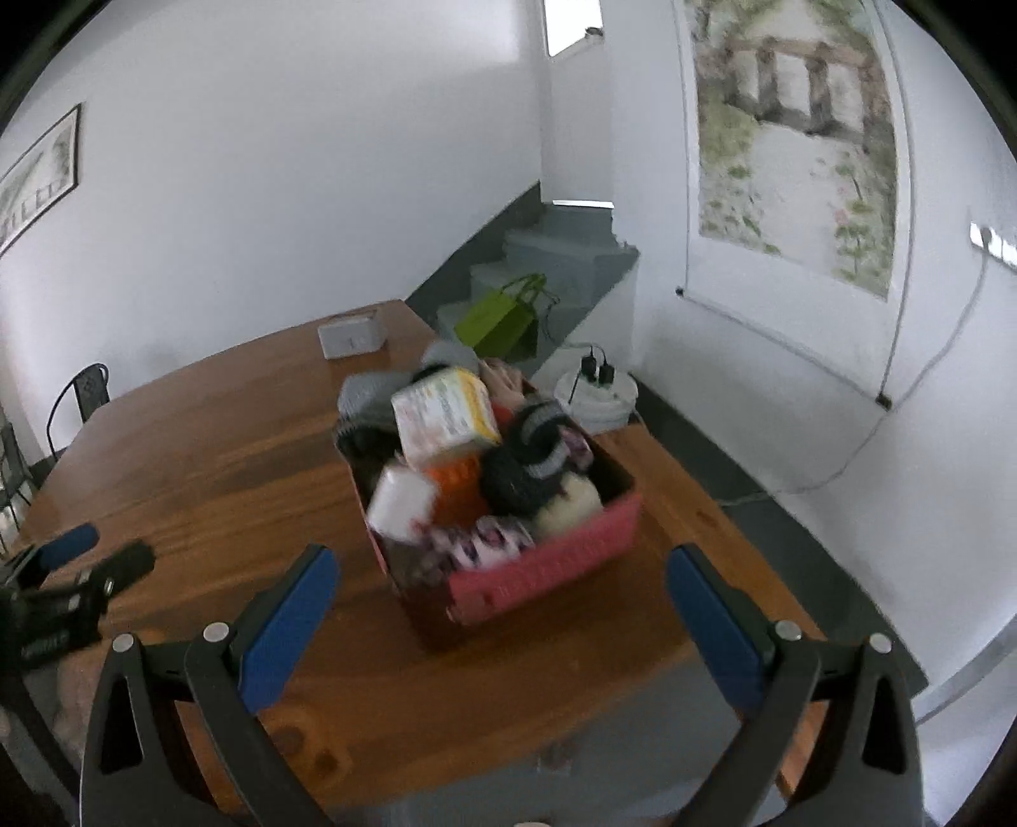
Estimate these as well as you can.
(1) Quick check: width of the yellow-and-white box at <445, 413>? Round it. Reply in plain English.
Solution: 6 cm, roughly.
(2) Which one's nearer, the white bucket or the small grey box at <352, 336>? Reply in plain English.
Solution: The small grey box is closer to the camera.
(3) Which is closer to the camera if you compare the green bag and the pink basket? Reply in plain English.
Solution: The pink basket, it seems.
